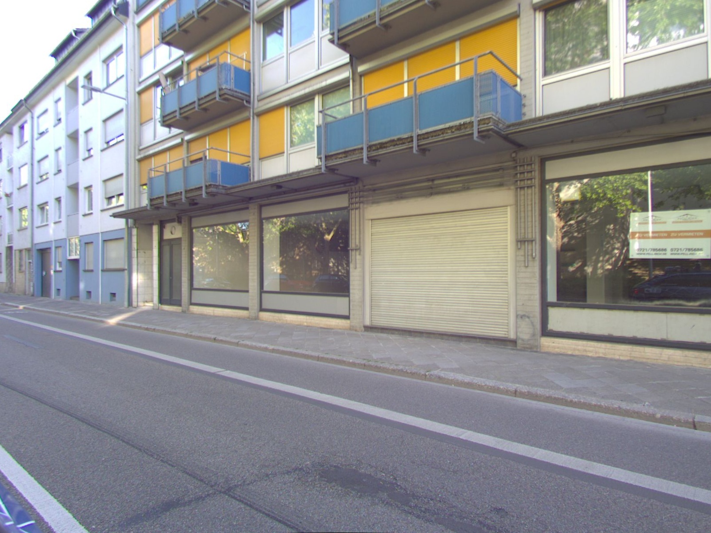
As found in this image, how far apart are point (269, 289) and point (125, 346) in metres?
4.57

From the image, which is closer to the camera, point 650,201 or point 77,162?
point 650,201

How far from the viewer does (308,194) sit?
11.6 m

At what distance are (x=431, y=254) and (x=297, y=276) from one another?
11.0 meters

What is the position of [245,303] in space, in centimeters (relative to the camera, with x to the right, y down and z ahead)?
(-339, 110, 1349)

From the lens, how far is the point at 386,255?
10127 millimetres

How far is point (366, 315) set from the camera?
10422 millimetres

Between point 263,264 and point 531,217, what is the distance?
7787 mm

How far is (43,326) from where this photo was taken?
13590mm

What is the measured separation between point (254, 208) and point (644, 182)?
31.4 ft

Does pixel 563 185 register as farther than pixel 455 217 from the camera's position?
No

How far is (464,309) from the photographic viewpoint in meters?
8.91

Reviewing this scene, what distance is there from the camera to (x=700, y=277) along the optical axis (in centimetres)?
1767

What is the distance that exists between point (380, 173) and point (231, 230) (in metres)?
7.94

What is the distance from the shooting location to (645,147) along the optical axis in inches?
277

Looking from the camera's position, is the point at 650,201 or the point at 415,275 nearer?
the point at 415,275

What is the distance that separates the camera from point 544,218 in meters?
7.91

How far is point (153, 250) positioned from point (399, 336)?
38.3 ft

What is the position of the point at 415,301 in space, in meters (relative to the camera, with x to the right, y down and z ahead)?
(1.30, 0.74, 9.62)

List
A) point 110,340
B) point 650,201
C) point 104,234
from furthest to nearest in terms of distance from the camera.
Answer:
point 104,234
point 650,201
point 110,340

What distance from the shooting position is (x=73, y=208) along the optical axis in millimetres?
24482

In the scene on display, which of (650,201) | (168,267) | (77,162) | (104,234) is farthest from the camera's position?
(77,162)

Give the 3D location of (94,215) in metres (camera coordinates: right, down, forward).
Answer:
(-12.67, -2.41, 21.14)
